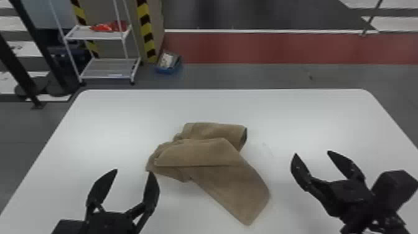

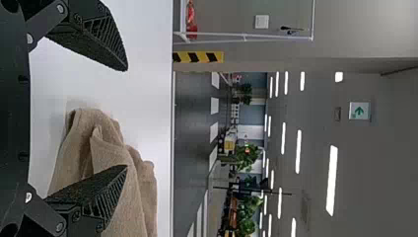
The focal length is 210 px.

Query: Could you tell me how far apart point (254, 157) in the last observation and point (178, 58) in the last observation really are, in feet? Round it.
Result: Around 25 ft.
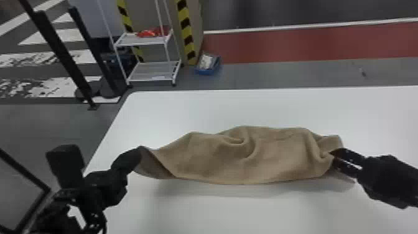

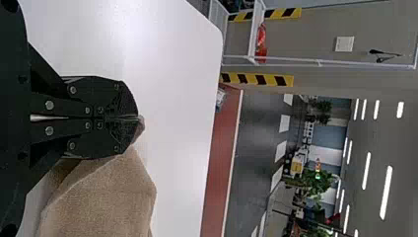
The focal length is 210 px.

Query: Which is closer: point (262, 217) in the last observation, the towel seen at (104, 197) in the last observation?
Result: Should be the towel seen at (104, 197) in the last observation.
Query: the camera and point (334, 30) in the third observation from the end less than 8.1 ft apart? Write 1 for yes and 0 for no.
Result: 1
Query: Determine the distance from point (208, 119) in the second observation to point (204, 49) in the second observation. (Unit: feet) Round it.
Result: Somewhere around 14 ft.
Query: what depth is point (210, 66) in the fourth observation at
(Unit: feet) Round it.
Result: Close to 2 ft.
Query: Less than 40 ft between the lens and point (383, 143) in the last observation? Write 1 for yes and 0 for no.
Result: 1
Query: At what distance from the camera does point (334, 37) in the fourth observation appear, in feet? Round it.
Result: I'd say 6 ft.
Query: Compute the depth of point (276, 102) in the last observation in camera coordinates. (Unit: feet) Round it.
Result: Around 18 ft.
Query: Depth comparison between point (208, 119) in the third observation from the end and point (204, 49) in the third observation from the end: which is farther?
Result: Point (208, 119) in the third observation from the end.
